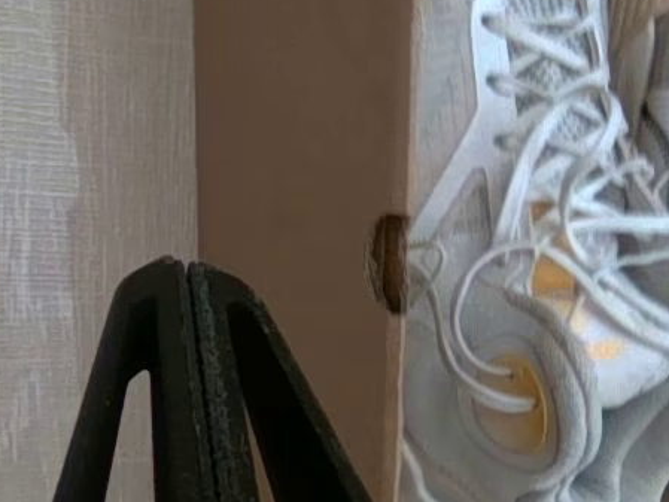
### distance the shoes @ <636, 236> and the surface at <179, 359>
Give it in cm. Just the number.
30.5

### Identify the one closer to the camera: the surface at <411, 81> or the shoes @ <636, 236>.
surface at <411, 81>

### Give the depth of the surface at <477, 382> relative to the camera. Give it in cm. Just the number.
35.0

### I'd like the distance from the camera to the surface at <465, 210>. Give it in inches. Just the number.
14.1

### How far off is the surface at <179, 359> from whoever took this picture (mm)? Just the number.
103

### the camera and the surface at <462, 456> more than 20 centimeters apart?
Yes

